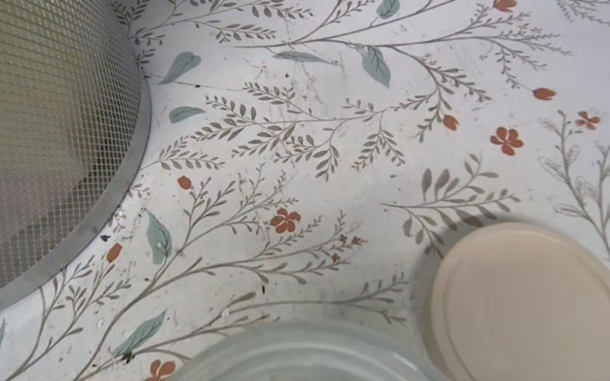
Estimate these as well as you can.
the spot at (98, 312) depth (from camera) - 22 cm
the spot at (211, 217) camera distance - 23 cm
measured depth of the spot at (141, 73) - 29 cm
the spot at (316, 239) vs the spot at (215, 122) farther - the spot at (215, 122)
